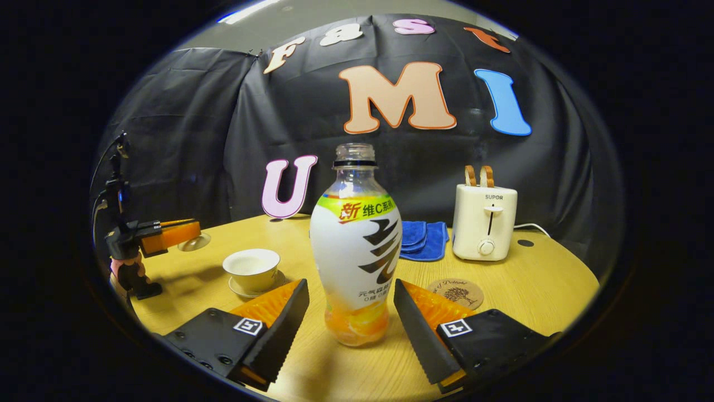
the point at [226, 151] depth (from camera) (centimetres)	89.8
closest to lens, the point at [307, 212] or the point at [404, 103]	point at [404, 103]
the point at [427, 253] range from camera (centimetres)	37.6
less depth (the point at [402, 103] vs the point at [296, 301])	point at [296, 301]
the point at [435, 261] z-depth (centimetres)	34.4
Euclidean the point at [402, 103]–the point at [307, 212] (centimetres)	67.3
